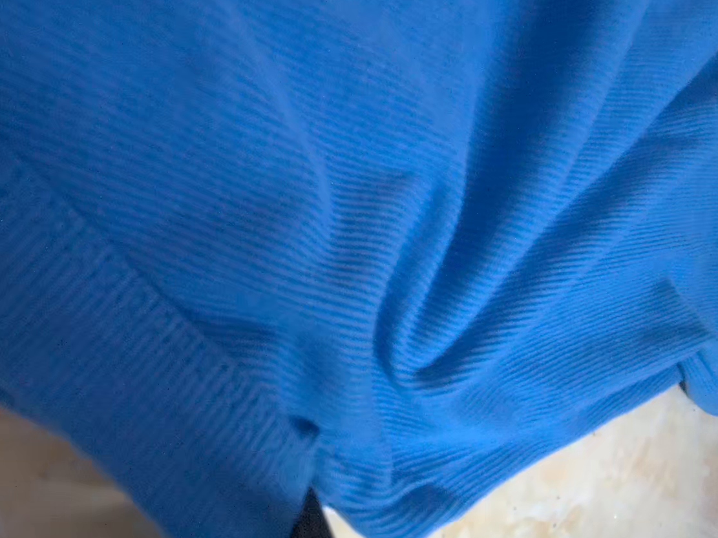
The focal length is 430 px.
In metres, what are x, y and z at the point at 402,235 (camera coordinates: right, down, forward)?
(0.008, -0.007, 0.096)

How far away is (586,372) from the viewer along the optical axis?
16.7 centimetres

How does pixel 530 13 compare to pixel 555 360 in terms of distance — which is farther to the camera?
pixel 555 360

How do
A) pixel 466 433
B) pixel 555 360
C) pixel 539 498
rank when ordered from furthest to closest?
pixel 539 498, pixel 555 360, pixel 466 433

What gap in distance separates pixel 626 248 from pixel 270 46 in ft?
0.463

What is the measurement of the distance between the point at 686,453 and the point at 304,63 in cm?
33.4

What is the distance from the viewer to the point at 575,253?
0.439ft

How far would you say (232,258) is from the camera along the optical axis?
74 mm

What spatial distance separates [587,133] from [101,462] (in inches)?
4.91

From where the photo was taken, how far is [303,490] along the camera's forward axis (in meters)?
0.086

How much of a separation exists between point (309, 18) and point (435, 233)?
50 millimetres

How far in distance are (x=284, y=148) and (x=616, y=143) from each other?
10.4 cm

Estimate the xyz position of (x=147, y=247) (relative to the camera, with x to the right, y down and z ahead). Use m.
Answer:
(-0.035, -0.003, 0.066)

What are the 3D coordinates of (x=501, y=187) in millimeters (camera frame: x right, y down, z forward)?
(31, -18, 111)

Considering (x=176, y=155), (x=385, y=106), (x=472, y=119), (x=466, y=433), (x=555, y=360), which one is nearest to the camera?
(x=176, y=155)

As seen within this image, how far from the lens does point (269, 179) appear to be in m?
0.074

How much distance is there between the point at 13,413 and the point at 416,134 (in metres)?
0.087

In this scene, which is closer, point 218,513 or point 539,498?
point 218,513

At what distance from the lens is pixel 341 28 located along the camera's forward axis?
0.255ft

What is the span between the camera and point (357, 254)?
9.0 centimetres

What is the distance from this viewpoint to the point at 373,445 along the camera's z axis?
0.108m

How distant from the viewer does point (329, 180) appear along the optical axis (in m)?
0.084
